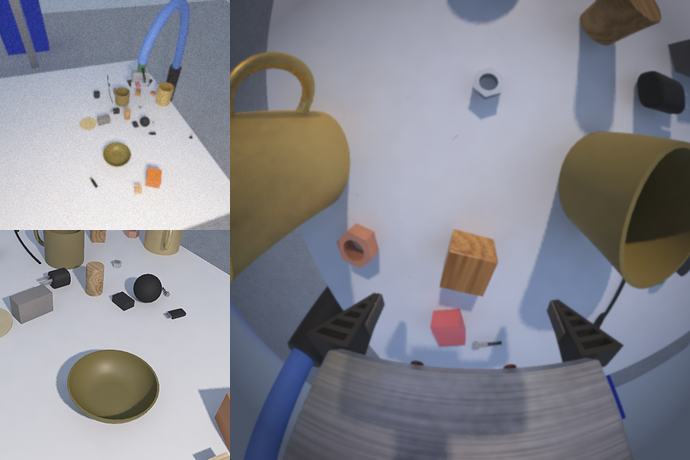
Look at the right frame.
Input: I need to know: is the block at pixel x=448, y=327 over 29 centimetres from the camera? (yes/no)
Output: no
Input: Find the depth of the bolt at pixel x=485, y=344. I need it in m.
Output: About 0.223 metres.
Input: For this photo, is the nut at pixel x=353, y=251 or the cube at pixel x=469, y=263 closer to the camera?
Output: The cube sits closer.
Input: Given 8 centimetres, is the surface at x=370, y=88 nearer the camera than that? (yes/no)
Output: no
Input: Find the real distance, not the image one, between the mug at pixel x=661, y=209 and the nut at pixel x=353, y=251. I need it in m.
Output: That's roughly 0.268 metres.
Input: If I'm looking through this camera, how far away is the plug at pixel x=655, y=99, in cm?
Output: Around 8.2 centimetres.
